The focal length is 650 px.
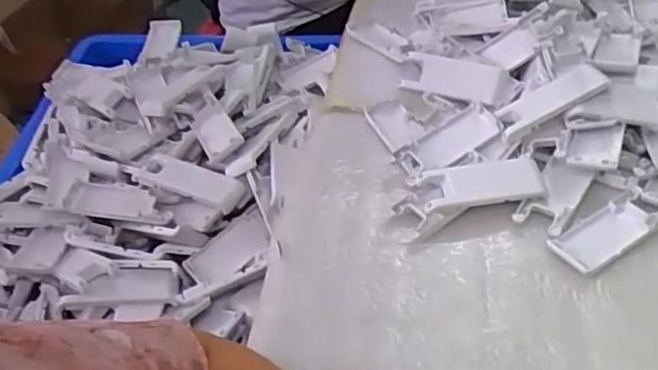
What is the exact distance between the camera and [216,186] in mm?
611

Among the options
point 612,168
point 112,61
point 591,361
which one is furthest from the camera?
point 112,61

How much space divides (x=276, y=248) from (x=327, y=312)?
0.076 meters

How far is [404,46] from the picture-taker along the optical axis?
694mm

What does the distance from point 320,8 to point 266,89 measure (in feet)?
1.048

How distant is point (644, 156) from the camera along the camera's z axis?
1.843 ft

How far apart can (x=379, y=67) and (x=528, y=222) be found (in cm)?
25.2

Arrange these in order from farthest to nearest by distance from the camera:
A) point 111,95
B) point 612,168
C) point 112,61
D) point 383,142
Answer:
point 112,61 > point 111,95 > point 383,142 > point 612,168

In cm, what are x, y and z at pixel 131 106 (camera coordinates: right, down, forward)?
(-21.6, -8.6, 71.5)

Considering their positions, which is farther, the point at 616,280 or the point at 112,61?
the point at 112,61

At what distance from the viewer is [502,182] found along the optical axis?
536mm

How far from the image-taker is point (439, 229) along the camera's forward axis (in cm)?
52.1

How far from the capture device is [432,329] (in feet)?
1.501

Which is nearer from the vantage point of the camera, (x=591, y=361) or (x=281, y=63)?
(x=591, y=361)

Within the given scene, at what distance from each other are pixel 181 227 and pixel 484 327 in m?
0.296

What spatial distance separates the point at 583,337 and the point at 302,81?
426 mm

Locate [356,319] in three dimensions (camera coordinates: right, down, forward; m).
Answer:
(0.020, 0.096, 0.466)

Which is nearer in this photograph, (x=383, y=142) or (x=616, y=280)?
(x=616, y=280)

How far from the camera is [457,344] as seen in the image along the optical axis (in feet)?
1.468

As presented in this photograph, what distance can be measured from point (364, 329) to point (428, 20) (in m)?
0.407

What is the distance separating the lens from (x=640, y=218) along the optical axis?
516 mm

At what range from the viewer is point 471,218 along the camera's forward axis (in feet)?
1.731

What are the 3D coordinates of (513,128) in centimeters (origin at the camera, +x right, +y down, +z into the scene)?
(16.0, -4.9, 56.9)
